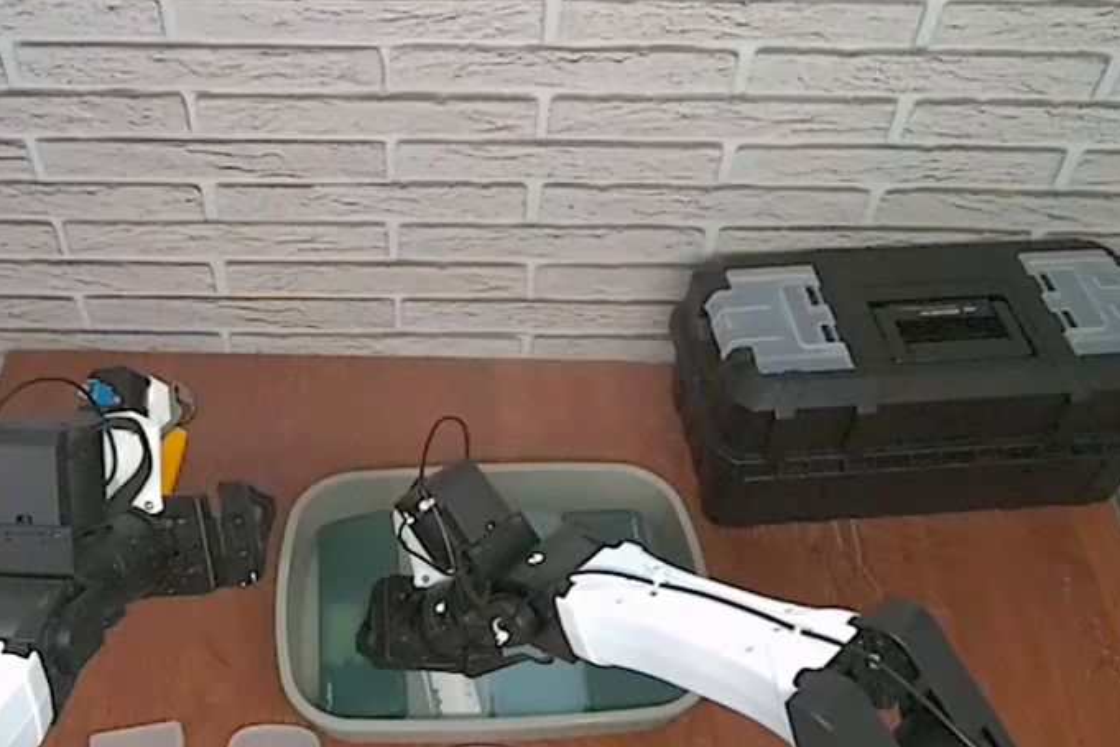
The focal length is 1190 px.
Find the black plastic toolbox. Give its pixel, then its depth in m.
(943, 385), 0.991 m
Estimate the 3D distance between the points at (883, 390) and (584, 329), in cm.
34.6
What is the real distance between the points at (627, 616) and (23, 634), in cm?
32.1
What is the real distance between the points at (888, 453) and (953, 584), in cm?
15.2
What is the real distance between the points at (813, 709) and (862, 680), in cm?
5.8
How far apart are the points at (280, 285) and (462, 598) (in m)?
0.51
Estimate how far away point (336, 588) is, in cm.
104.3
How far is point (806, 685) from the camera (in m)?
0.58
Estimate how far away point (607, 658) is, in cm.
70.4
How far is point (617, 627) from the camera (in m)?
0.68
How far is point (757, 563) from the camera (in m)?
1.09
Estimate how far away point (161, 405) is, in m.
0.77
